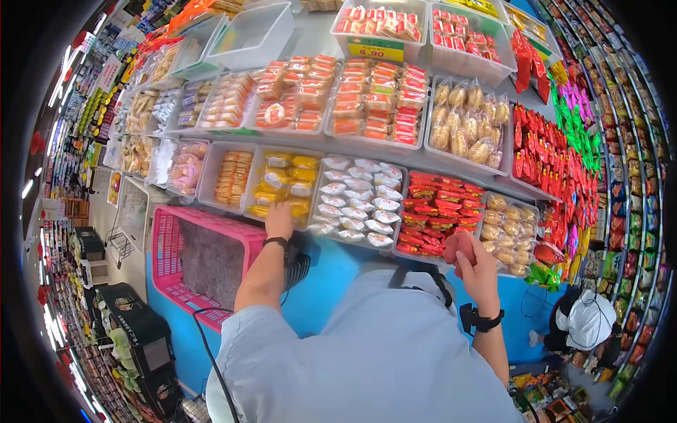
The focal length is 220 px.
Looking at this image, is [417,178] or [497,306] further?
[417,178]

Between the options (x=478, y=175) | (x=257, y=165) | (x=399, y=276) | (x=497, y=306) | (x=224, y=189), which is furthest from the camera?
(x=224, y=189)

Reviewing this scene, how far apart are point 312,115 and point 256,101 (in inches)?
9.33

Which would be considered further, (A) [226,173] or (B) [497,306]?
(A) [226,173]

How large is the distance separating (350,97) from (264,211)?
525mm

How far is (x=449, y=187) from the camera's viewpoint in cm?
66.9

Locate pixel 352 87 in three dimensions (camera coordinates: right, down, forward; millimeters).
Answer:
(9, -390, 582)

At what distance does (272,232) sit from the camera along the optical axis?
2.092ft

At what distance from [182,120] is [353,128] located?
0.914m

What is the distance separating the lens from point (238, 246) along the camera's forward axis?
0.823 metres

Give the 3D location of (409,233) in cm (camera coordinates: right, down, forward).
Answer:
(21.6, 6.9, 76.4)

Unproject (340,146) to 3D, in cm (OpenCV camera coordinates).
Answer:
(-3.2, -23.7, 73.0)

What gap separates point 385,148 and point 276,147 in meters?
0.431

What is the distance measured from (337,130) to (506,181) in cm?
65.8

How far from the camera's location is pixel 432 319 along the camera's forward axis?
1.097 feet

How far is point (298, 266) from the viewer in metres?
1.073

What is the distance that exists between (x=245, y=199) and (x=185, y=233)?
0.439 metres

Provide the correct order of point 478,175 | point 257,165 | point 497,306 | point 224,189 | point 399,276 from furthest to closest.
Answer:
point 224,189 > point 257,165 > point 478,175 > point 399,276 > point 497,306

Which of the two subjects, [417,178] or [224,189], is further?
[224,189]

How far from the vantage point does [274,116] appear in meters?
0.643

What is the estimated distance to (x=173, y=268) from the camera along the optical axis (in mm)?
829

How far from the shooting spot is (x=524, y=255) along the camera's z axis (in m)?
0.625

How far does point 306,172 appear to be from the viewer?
811mm
